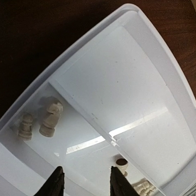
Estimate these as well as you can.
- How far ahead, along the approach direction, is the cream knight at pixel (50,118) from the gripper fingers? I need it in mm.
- It's 53 mm.
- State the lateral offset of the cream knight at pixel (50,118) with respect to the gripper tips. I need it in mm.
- 38 mm to the left or so.
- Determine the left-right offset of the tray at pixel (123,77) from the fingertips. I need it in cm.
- I'd say 4.0 cm to the right.
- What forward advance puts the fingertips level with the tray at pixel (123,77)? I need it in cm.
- 8.3 cm in the pointing direction.
